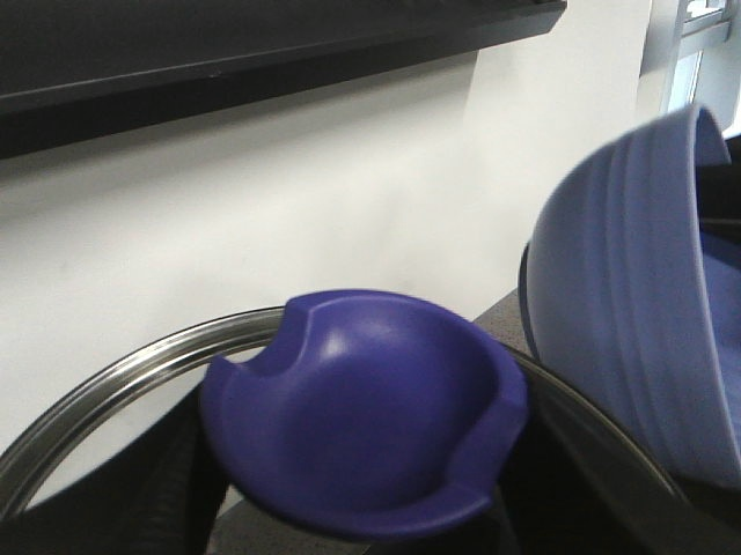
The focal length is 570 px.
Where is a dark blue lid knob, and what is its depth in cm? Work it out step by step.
Pixel: (365, 409)
Opposite edges: (243, 362), (499, 473)
Apparent size = sqrt((499 - 243)**2 + (473 - 362)**2) = 279 px
Actual size ~ 5.0 cm
Depth = focal length * actual size / apparent size = 570 * 5.0 / 279 = 10.2 cm
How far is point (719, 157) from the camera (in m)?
0.270
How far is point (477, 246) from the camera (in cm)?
58.8
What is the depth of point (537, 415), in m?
0.106
